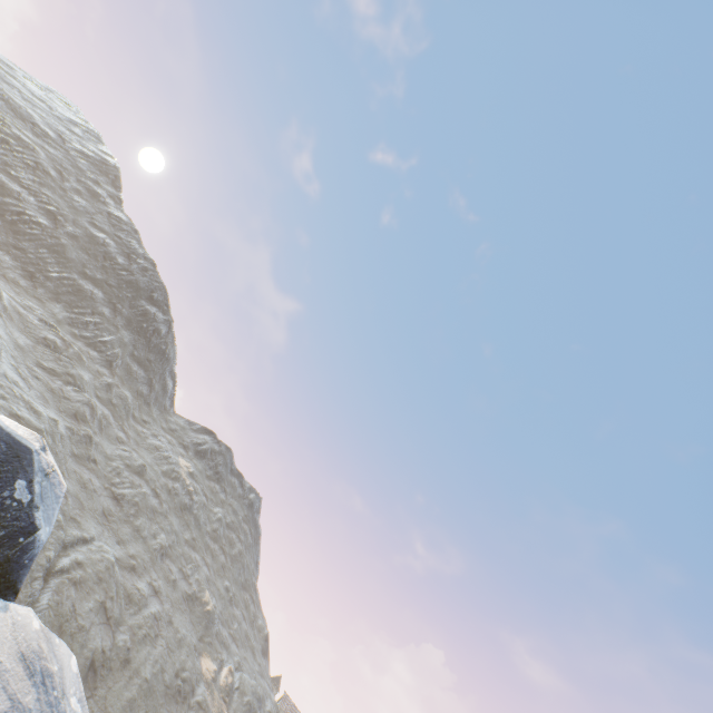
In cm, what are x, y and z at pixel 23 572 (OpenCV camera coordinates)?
(-1150, 745, 1233)

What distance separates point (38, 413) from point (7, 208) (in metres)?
44.9

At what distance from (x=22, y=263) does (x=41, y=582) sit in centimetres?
5514

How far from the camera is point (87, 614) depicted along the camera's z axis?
27.6 m

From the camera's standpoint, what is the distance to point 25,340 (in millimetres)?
44625

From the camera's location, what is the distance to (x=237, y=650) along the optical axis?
2403 inches

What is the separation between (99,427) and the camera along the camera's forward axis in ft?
170

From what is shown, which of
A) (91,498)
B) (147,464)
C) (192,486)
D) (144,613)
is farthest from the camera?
(192,486)

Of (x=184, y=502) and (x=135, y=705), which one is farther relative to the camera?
(x=184, y=502)

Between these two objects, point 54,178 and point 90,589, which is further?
point 54,178

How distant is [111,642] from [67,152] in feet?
310

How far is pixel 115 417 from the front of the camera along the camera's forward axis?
60.9 m

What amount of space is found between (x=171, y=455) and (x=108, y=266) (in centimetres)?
4221

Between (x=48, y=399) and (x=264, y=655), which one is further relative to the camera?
(x=264, y=655)

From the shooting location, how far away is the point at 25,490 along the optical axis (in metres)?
13.1

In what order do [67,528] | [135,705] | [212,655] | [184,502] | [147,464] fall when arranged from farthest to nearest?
[184,502]
[147,464]
[212,655]
[67,528]
[135,705]

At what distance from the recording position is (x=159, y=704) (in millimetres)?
31484

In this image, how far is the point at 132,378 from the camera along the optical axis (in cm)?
7406

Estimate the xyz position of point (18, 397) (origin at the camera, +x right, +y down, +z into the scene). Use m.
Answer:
(-31.06, 3.74, 32.75)

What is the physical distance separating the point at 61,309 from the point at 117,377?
14883mm

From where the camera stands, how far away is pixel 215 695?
4412 centimetres

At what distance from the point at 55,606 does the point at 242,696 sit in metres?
39.8

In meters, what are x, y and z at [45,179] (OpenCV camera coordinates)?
(-58.74, -33.31, 67.25)
